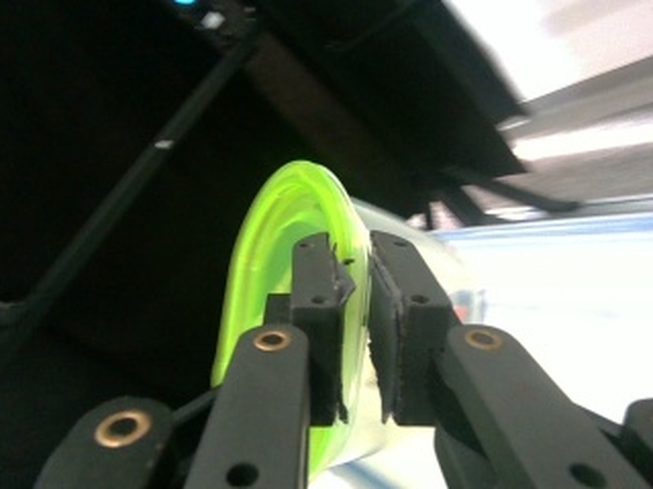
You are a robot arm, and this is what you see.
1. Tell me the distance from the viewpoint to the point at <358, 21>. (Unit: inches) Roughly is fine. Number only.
47
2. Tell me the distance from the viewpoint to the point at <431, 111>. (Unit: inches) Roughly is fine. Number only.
50
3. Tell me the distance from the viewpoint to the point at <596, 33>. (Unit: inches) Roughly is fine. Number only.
55
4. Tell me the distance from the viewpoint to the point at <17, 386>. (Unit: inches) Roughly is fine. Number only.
39
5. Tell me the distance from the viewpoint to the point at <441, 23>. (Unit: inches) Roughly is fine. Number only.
42
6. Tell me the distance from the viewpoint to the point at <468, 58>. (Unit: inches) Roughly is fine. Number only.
44
